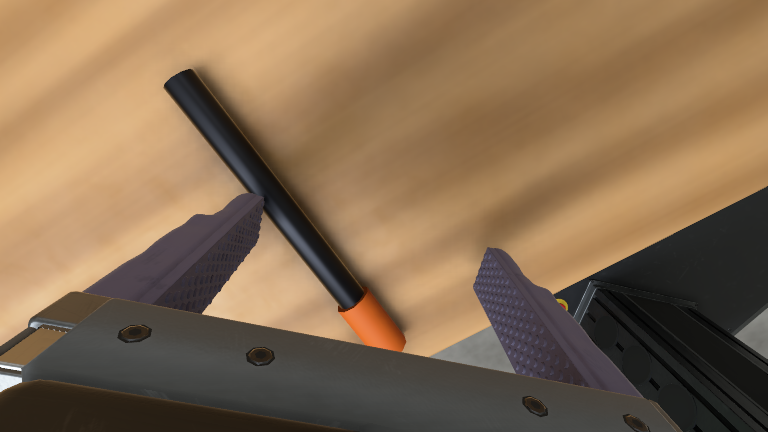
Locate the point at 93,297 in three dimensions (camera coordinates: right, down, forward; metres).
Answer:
(-0.063, 0.018, 0.081)

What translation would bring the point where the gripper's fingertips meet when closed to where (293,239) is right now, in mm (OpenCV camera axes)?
(-41, -2, 7)

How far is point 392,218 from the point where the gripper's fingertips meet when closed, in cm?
2.6

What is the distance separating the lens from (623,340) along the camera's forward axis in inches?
25.97

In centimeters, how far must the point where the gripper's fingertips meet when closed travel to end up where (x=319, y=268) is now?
3.4

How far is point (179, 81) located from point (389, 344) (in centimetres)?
16.8

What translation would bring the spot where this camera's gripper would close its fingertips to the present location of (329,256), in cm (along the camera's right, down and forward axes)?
(-2.4, 0.7, 1.3)

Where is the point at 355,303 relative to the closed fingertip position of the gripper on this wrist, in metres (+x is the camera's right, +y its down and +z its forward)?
(-0.010, 0.034, 0.019)

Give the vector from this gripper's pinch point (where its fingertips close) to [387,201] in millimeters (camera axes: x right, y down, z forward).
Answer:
(7, -22, 17)

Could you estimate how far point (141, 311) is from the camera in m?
0.067

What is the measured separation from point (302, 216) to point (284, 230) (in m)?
0.011

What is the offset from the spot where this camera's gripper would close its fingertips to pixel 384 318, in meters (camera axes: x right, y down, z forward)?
(0.005, 0.044, 0.026)

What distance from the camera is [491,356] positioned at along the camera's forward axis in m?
1.132

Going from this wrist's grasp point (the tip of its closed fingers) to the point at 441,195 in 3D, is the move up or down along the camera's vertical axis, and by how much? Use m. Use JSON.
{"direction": "up", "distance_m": 0.025}

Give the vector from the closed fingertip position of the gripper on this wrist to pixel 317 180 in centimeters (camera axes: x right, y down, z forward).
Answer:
(-3.0, -3.3, 1.3)

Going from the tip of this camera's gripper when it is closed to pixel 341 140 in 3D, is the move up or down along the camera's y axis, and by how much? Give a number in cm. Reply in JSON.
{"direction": "up", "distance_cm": 5.3}

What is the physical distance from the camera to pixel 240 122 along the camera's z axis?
188mm

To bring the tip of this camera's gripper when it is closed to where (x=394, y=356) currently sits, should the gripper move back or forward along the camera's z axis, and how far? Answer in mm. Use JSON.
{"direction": "back", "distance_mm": 112}

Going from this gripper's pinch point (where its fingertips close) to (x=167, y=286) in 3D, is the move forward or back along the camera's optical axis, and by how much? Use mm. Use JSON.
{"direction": "back", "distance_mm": 91}
